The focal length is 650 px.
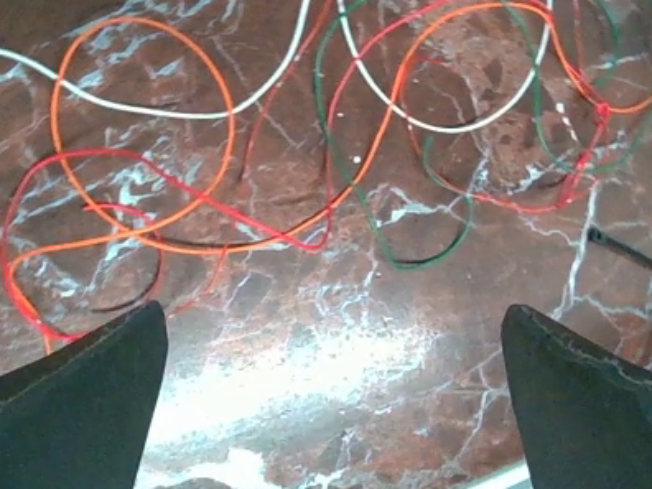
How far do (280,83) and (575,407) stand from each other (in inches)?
9.56

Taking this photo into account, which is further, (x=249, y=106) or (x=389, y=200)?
(x=389, y=200)

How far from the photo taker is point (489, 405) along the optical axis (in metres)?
0.392

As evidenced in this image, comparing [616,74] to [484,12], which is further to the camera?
[616,74]

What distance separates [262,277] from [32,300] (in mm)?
105

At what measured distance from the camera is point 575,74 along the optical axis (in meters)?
0.388

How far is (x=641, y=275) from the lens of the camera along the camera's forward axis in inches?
16.96

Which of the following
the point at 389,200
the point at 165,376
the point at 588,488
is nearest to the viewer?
the point at 588,488

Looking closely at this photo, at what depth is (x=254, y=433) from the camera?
1.089ft

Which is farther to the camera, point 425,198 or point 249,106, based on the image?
point 425,198

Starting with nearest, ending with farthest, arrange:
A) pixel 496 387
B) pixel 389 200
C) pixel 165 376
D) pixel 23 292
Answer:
pixel 23 292 < pixel 165 376 < pixel 389 200 < pixel 496 387

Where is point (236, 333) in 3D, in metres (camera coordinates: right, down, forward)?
(-0.045, 0.044, 0.322)

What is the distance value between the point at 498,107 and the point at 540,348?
0.886 ft

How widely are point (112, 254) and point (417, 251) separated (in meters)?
0.161

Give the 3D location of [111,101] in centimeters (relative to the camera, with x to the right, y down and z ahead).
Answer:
(-9.5, -6.4, 28.5)

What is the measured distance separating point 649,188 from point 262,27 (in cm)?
28.1

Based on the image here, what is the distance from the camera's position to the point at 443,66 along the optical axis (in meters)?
0.351

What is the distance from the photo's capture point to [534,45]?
373 millimetres

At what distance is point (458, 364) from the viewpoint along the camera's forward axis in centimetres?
37.8

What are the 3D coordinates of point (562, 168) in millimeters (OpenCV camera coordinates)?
(145, -47, 392)

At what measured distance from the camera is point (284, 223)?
0.325 m

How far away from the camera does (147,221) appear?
29.8cm

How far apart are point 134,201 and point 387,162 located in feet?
0.435
